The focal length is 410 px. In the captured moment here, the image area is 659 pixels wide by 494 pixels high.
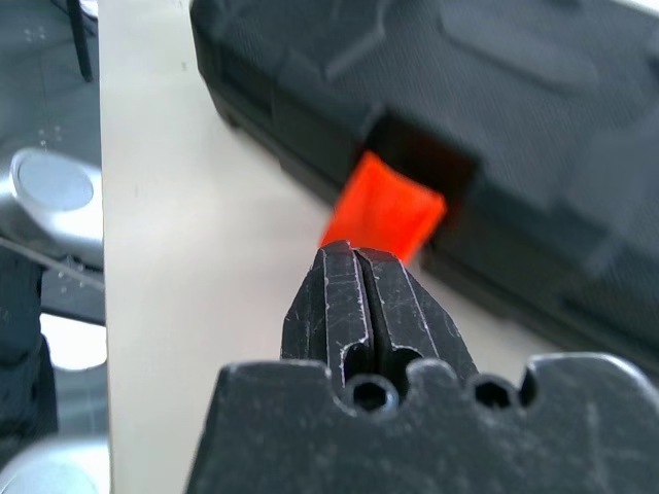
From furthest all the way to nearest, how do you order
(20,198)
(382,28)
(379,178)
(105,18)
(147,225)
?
(20,198)
(105,18)
(147,225)
(382,28)
(379,178)

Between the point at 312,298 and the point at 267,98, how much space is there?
0.098 m

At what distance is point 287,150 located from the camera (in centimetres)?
15.7

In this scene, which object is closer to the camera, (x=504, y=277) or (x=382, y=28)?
(x=504, y=277)

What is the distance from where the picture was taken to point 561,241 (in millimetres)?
104

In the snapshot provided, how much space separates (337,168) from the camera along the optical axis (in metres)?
0.141

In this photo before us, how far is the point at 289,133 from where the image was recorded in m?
0.148

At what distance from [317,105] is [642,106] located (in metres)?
0.101

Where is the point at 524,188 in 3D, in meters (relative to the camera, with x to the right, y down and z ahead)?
(0.053, -0.016, 0.108)

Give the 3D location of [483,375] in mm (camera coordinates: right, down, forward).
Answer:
(22, 18, 56)

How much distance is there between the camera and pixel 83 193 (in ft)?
1.175

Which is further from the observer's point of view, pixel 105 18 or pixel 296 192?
pixel 105 18

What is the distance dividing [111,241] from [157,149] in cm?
5.2

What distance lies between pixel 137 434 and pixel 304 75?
135 millimetres

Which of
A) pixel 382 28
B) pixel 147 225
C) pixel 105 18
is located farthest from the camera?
pixel 105 18

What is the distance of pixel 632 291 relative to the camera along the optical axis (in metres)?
0.100

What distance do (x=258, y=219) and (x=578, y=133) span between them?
0.403 feet

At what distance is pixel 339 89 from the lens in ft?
0.419

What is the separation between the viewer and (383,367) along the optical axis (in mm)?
63

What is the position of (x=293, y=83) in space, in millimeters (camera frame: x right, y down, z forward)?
(-11, -54, 134)

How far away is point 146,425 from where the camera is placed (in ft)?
0.462

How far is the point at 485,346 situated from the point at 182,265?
0.410 feet

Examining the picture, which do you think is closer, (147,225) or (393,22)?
(393,22)
